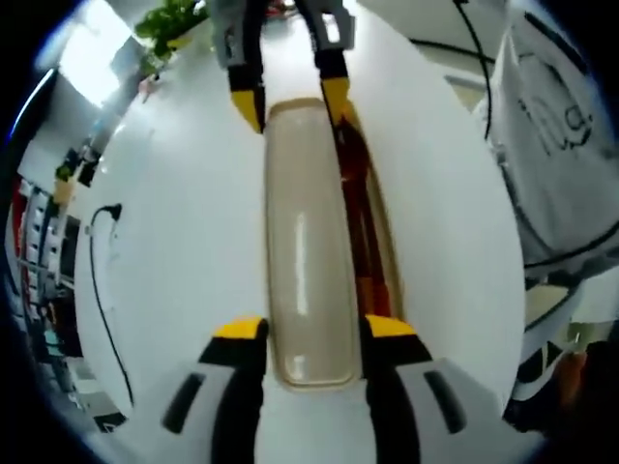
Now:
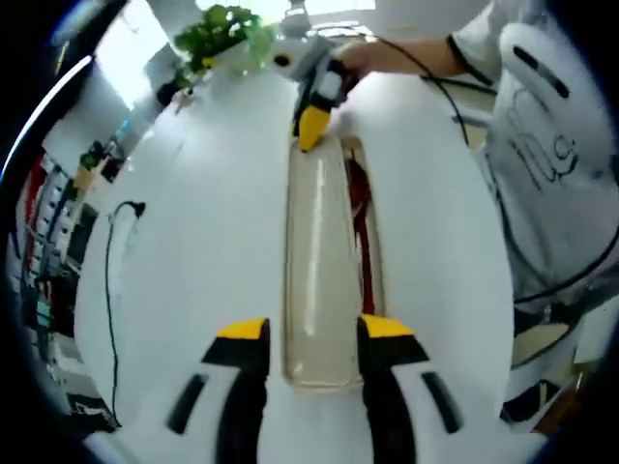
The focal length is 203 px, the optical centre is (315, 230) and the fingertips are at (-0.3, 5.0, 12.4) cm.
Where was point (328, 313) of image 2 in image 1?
[321, 304]
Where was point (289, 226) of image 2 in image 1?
[272, 211]
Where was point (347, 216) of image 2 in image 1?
[337, 190]
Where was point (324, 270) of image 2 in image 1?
[313, 255]
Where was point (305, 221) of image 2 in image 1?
[290, 203]
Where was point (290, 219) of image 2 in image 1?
[269, 203]
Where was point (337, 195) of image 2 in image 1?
[326, 167]
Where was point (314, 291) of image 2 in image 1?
[304, 280]
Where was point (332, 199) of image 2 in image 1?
[320, 172]
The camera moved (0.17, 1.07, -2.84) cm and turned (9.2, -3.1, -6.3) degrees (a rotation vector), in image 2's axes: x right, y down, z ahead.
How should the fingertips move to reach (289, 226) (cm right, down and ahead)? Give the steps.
Match in image 1: (272, 211)
Lens distortion: small
Corrected for the turn = (272, 211) rotated by (-9.2, 3.1, 6.3) degrees = (284, 240)
Parallax in y = 240 - 226 = 14 px
Pixels from centre = 240 - 230 = 10 px
Depth = (focal length × move down - pixels from centre × move ahead) / parallax = (203 × 1.07 - 10 × (-2.84)) / 14 = (217.21 - (-28.4)) / 14 = 245.61 / 14 = 17.5 cm
Right of the camera = (x - centre x) × depth / focal length = (289 - 315) × 17.5 / 203 = -2.2 cm
Down from the camera = (y - centre y) × depth / focal length = (226 - 230) × 17.5 / 203 = -0.3 cm
From the fingertips = (right, down, depth) - fingertips = (-2.2, -0.3, 17.5) - (-0.3, 5.0, 12.4) = (-1.9, -5.3, 5.1) cm
Between the fingers? no
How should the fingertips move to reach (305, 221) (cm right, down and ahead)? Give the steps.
Match in image 1: (290, 203)
Lens distortion: small
Corrected for the turn = (290, 203) rotated by (-9.2, 3.1, 6.3) degrees = (303, 234)
Parallax in y = 234 - 221 = 13 px
Pixels from centre = 234 - 230 = 4 px
Depth = (focal length × move down - pixels from centre × move ahead) / parallax = (203 × 1.07 - 4 × (-2.84)) / 13 = (217.21 - (-11.36)) / 13 = 228.57 / 13 = 17.6 cm
Right of the camera = (x - centre x) × depth / focal length = (305 - 315) × 17.6 / 203 = -0.9 cm
Down from the camera = (y - centre y) × depth / focal length = (221 - 230) × 17.6 / 203 = -0.8 cm
From the fingertips = (right, down, depth) - fingertips = (-0.9, -0.8, 17.6) - (-0.3, 5.0, 12.4) = (-0.6, -5.8, 5.2) cm
Between the fingers? no
